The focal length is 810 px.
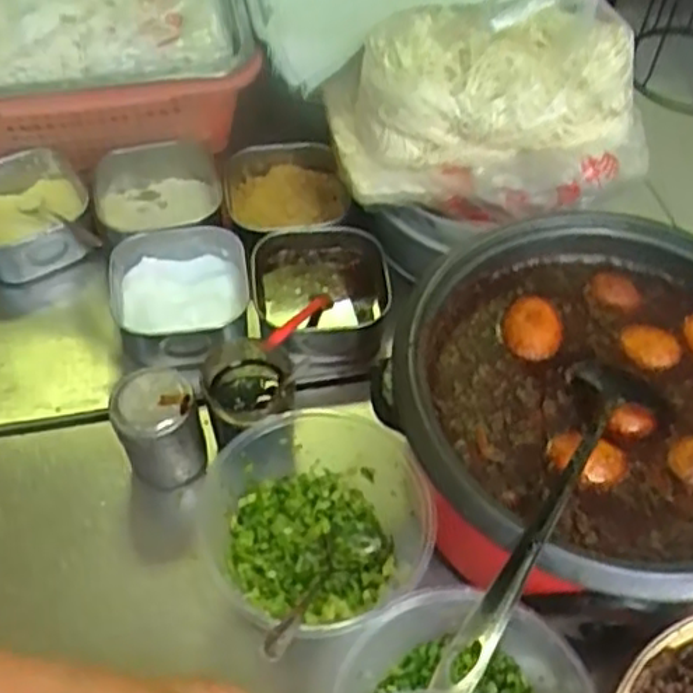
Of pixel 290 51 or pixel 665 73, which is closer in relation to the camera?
pixel 290 51

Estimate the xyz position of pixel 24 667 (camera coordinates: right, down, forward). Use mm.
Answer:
(-114, 113, 287)

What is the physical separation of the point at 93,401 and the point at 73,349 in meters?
0.136

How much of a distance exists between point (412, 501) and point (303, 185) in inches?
13.22

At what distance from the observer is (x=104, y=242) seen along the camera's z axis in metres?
0.665

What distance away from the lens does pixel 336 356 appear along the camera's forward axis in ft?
2.079

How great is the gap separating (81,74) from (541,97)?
0.367 meters

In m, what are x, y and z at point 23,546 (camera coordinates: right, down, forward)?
(-0.219, 0.136, 0.551)

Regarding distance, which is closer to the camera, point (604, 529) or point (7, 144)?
point (604, 529)

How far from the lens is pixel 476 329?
528 mm

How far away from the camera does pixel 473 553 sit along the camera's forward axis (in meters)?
0.520

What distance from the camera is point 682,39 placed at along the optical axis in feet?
6.729

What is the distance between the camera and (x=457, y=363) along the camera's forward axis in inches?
20.30

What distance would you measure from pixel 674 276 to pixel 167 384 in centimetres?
34.9

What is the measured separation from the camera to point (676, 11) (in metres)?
2.054

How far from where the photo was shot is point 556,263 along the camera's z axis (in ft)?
1.839

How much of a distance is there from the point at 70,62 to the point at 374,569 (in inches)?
18.48

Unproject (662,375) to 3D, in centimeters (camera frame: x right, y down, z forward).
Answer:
(20.1, 1.9, 51.6)

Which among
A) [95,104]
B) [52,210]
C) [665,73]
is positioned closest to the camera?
[95,104]

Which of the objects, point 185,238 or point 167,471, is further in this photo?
point 185,238

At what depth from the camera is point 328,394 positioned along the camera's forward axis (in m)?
0.634

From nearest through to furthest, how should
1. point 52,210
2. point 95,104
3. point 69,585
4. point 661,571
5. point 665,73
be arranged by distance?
point 661,571 → point 69,585 → point 95,104 → point 52,210 → point 665,73

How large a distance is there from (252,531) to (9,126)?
15.97 inches
